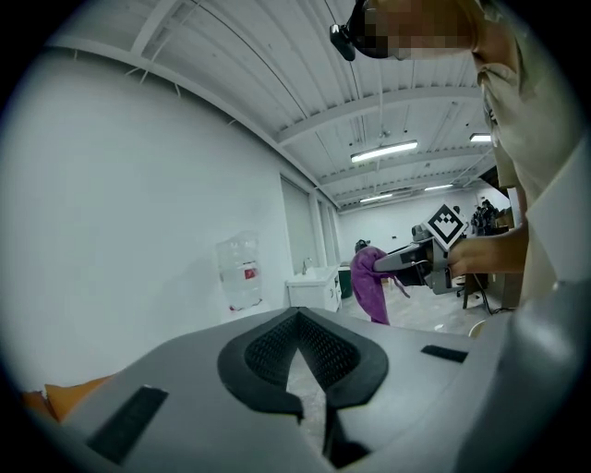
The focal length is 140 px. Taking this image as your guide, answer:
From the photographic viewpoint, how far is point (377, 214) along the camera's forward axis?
522.4cm

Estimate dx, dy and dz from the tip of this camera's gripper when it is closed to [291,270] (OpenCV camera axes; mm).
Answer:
(-78, 409, 1866)

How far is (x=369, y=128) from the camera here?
1830 millimetres

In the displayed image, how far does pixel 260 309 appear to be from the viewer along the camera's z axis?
0.905m

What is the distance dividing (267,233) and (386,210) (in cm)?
539.2

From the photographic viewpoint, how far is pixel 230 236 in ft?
3.831

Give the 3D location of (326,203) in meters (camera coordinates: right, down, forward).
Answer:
(1.036, -1.187, 4.637)

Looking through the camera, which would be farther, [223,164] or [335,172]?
[335,172]

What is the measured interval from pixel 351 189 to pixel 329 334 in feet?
17.452

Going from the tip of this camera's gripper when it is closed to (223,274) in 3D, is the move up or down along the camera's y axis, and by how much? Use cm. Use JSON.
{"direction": "down", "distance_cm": 17.5}

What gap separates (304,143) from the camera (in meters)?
2.172

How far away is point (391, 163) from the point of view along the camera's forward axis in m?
2.800

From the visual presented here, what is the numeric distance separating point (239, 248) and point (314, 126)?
6.037 ft

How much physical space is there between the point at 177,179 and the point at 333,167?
321.4cm

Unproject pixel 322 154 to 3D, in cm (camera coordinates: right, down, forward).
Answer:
(53.9, -170.1, 255.9)

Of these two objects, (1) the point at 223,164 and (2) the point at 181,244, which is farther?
(1) the point at 223,164

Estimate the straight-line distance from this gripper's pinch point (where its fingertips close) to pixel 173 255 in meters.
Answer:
1.008

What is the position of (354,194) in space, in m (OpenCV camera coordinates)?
(2.123, -1.609, 4.768)

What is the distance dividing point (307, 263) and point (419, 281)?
82.50 inches

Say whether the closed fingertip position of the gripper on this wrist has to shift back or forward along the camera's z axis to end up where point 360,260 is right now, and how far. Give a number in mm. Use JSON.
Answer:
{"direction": "forward", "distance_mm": 160}

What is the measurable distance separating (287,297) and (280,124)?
2.427 metres

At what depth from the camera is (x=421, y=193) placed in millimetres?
4386

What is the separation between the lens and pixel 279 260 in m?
1.763

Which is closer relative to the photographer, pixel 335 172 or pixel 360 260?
pixel 360 260

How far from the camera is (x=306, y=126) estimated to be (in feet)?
5.323

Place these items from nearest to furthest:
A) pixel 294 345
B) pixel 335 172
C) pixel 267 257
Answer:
1. pixel 294 345
2. pixel 267 257
3. pixel 335 172

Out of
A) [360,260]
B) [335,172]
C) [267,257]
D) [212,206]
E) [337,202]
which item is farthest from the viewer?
[337,202]
